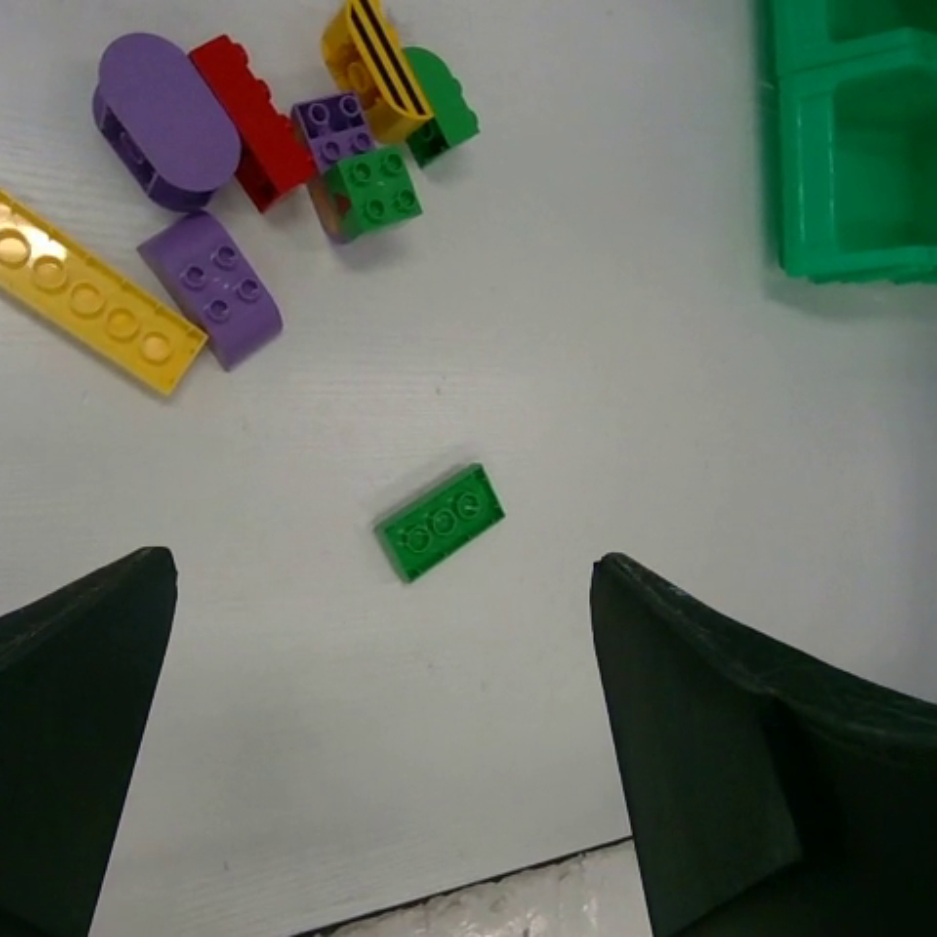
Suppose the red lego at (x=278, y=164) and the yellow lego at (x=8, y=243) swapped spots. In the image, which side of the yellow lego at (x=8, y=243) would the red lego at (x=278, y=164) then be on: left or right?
left
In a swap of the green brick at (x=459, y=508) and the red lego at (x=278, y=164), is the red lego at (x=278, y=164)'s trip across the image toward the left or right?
right
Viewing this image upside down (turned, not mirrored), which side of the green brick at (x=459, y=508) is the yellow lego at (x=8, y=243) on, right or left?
right
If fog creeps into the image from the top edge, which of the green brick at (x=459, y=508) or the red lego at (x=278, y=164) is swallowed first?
the red lego
